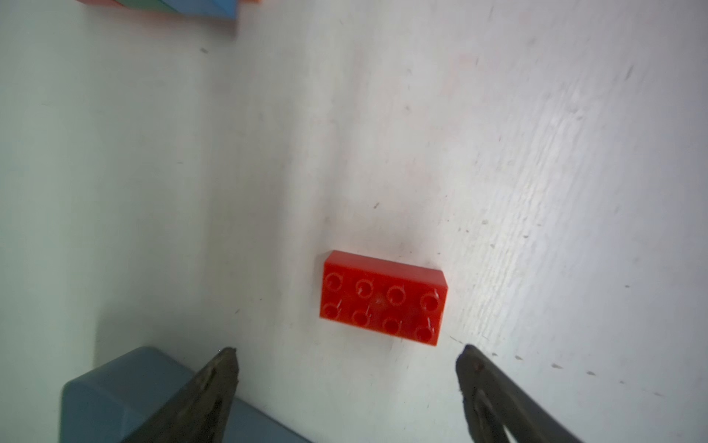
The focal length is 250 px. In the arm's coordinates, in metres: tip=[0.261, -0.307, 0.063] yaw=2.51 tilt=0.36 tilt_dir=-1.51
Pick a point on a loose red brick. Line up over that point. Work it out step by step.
Loose red brick: at (383, 297)
Spot straight below the gripper: (366, 308)
Error right in the picture ≈ 0.009 m
Error up in the picture ≈ 0.006 m
Picture right, in the arm's axes = (cos(yaw), sin(yaw)) = (cos(2.51), sin(2.51)) = (-0.807, 0.590)
Picture up, in the arm's axes = (-sin(yaw), cos(yaw)) = (-0.590, -0.807)
Move = error right × picture right + error up × picture up = 0.009 × (-0.807, 0.590) + 0.006 × (-0.590, -0.807) = (-0.011, 0.000) m
New position = tip + move = (0.261, -0.307) + (-0.011, 0.000) = (0.250, -0.307) m
Distance to move = √((-0.011)² + 0.000²) = 0.011 m
Already lined up (within 0.02 m)? 0.011 < 0.02, so yes
